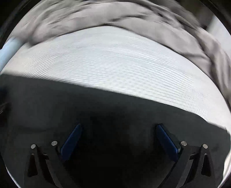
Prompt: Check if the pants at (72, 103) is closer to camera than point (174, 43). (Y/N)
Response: Y

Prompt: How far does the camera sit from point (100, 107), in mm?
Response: 125 millimeters

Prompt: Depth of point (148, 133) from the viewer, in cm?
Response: 11.1 centimeters

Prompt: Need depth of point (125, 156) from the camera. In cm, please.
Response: 9.2 centimeters

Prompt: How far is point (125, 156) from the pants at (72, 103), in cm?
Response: 10.5 centimeters

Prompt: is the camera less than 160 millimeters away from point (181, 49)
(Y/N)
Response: N

